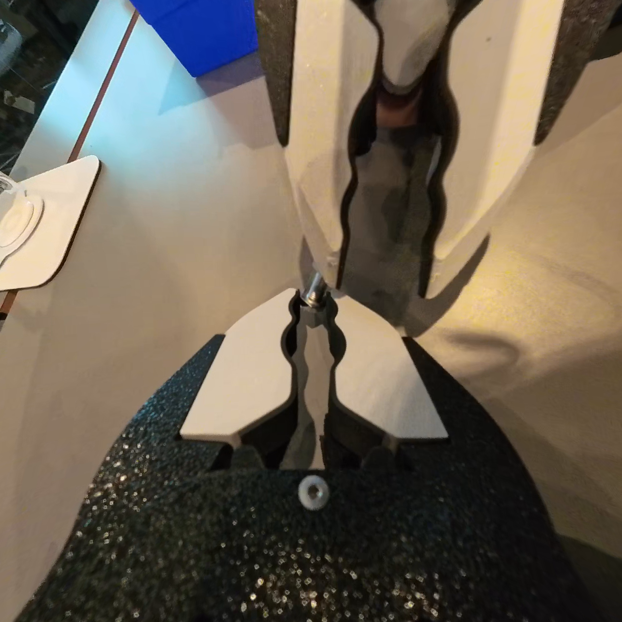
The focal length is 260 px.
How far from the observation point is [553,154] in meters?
0.134

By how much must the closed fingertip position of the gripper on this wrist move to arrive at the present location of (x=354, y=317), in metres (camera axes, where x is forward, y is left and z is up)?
(-0.038, -0.017, -0.012)

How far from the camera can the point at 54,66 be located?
7.164 feet

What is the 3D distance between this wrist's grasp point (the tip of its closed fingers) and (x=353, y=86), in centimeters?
8.8

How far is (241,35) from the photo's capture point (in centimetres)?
25.0

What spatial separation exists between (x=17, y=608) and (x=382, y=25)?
358mm

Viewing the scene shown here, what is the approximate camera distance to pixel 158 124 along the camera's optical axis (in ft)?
0.945

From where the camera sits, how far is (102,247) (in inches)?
9.91

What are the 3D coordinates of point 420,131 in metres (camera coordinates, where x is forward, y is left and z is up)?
(0.167, -0.070, 0.115)

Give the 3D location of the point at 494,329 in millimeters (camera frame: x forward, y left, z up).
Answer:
(120, -84, -9)

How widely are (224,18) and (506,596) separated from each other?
0.382 m

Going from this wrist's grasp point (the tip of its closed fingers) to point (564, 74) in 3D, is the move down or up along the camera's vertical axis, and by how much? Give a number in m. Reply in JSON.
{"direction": "up", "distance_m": 0.057}

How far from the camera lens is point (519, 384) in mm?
111

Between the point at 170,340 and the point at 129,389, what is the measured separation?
0.148 feet

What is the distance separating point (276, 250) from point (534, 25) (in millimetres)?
141

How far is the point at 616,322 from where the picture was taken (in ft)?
0.346

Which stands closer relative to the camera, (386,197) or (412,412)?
(412,412)

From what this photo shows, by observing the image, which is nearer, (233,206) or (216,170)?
(233,206)

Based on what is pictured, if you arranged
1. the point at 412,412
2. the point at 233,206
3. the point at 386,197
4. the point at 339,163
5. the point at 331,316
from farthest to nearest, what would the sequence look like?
the point at 233,206 > the point at 386,197 > the point at 331,316 > the point at 339,163 > the point at 412,412

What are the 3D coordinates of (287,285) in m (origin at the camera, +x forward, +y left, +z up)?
(0.166, 0.015, 0.016)

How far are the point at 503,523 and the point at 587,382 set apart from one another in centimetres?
9.2

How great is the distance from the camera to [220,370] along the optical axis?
0.081 metres

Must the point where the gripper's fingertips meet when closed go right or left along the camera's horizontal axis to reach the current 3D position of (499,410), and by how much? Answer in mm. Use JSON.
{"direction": "right", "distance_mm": 80}

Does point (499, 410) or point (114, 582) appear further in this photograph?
point (499, 410)

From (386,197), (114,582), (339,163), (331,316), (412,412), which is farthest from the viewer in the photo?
(386,197)

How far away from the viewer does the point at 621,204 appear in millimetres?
117

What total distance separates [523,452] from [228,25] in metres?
0.385
